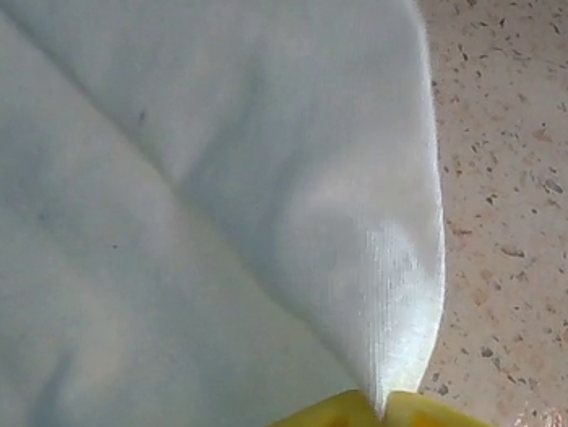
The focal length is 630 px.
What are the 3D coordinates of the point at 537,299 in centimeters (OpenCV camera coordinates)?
(6.0, 2.1, 14.4)

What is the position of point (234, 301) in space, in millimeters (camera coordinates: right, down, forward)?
(-9, 17, 124)

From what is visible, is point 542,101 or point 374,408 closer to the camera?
point 374,408

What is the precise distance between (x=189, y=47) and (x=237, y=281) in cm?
5.8

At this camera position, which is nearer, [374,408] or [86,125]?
[374,408]

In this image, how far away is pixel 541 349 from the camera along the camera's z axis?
0.138 meters

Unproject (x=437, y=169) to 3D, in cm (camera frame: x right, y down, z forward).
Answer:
(3.9, -1.1, 15.6)

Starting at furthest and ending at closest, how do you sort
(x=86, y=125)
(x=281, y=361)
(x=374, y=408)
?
(x=86, y=125), (x=281, y=361), (x=374, y=408)

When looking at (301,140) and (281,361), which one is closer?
(281,361)

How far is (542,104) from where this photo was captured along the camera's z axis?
0.576 feet

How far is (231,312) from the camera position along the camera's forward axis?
12.4 centimetres

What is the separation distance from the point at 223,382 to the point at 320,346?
19 millimetres

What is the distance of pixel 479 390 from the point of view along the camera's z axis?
13.1 centimetres

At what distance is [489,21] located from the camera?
0.188 meters

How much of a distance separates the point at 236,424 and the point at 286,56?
0.085 meters

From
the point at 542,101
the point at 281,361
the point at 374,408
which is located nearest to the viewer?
the point at 374,408

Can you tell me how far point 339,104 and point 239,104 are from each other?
23 millimetres

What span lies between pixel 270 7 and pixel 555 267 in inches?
3.81

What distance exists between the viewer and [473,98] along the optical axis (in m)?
0.171

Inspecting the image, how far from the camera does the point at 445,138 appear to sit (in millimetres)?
162

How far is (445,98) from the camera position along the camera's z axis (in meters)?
0.169

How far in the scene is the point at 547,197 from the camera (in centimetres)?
15.9
